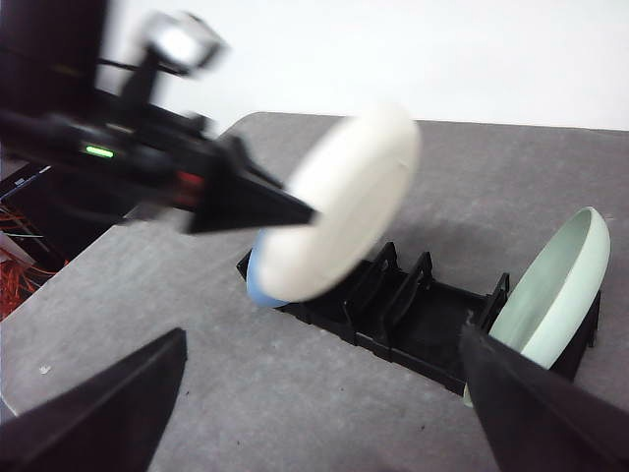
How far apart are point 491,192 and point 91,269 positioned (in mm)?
723

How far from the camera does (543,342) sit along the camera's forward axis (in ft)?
1.02

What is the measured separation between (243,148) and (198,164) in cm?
6.9

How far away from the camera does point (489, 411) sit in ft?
0.35

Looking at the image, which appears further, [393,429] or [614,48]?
[614,48]

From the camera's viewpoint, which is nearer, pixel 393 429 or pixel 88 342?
pixel 393 429

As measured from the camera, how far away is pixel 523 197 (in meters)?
0.63

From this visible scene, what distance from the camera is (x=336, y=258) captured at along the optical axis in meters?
0.37

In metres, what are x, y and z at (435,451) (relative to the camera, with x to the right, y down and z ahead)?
(0.107, 0.207, 0.425)

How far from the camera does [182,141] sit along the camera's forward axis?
0.26m

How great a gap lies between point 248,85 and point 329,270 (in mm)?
830

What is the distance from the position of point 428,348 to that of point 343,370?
0.10 m

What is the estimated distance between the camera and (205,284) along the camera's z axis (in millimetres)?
712

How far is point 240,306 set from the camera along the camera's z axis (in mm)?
651

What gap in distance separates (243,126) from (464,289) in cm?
74.6

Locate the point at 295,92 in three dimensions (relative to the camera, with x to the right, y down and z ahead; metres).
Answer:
(-0.063, -0.321, 1.009)

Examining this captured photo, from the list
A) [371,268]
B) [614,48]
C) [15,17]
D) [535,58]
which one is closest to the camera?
[15,17]

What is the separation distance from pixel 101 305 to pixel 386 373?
516mm

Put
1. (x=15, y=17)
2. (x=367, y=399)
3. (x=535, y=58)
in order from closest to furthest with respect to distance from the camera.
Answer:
(x=15, y=17) < (x=367, y=399) < (x=535, y=58)

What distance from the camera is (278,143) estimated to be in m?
0.98

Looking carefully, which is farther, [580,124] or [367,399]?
[580,124]

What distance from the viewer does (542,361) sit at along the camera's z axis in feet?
1.03

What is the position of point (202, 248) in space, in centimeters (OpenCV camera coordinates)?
(-21.3, 2.4, 78.6)
